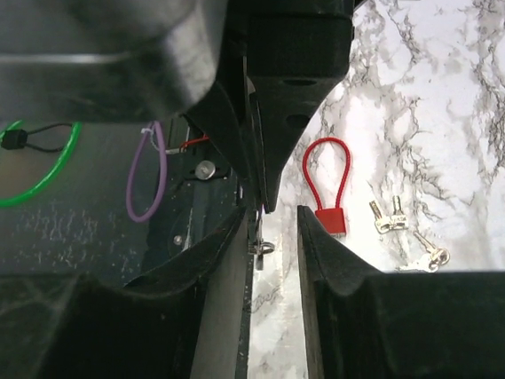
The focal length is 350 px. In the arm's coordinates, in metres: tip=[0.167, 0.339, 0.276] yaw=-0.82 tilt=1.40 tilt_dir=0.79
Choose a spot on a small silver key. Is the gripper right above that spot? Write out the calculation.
Small silver key: pixel (399, 221)
Going straight down, the gripper lands at: (333, 305)
Offset right in the image ≈ 0.082 m
Offset up in the image ≈ 0.086 m
Image right, in the arm's axes = (cos(yaw), sin(yaw)) = (cos(-0.82), sin(-0.82)) = (0.682, -0.731)
Image up, in the arm's axes = (-sin(yaw), cos(yaw)) = (0.731, 0.682)
Move = offset right × image right + offset up × image up = 0.082 × (0.682, -0.731) + 0.086 × (0.731, 0.682) = (0.119, -0.001) m
Goal = tip + move = (0.167, 0.339) + (0.119, -0.001) = (0.286, 0.338) m
Length of the move = √(0.119² + (-0.001)²) = 0.119 m
Lined up (within 0.02 m)? 0.119 ≥ 0.02, so no
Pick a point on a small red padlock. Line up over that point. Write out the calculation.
Small red padlock: pixel (332, 218)
Going straight down, the gripper lands at: (333, 305)
Offset right in the image ≈ 0.007 m
Offset up in the image ≈ 0.091 m
Image right, in the arm's axes = (cos(yaw), sin(yaw)) = (cos(-0.82), sin(-0.82)) = (0.682, -0.731)
Image up, in the arm's axes = (-sin(yaw), cos(yaw)) = (0.731, 0.682)
Move = offset right × image right + offset up × image up = 0.007 × (0.682, -0.731) + 0.091 × (0.731, 0.682) = (0.071, 0.057) m
Goal = tip + move = (0.167, 0.339) + (0.071, 0.057) = (0.238, 0.396) m
Length of the move = √(0.071² + 0.057²) = 0.091 m
Already lined up (within 0.02 m)? 0.091 ≥ 0.02, so no
